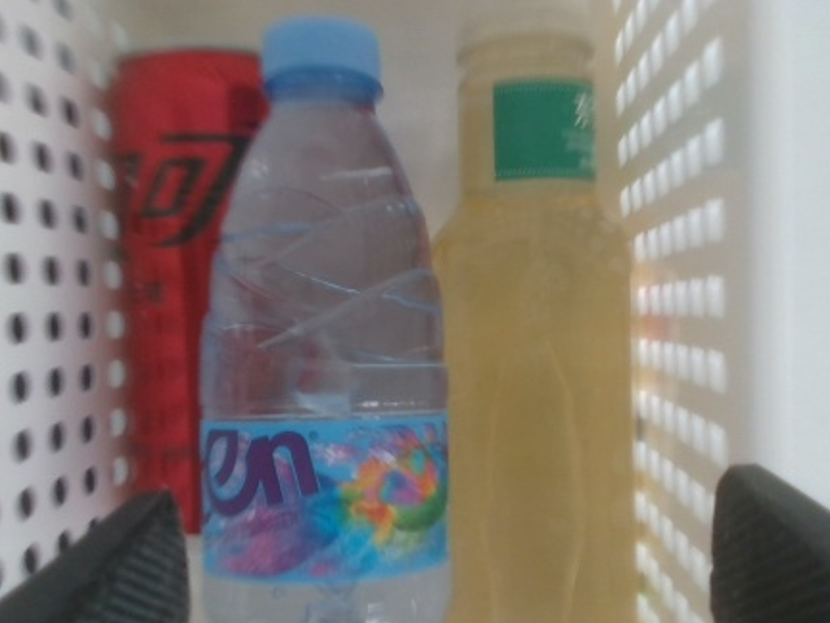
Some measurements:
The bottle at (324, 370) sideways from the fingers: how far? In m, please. 0.028 m left, approximately.
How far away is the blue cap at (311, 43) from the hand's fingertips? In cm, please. The blue cap at (311, 43) is 14.4 cm away.
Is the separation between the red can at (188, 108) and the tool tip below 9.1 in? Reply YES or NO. YES
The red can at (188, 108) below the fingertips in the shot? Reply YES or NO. NO.
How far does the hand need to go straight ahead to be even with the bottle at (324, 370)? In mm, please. Roughly 86 mm.
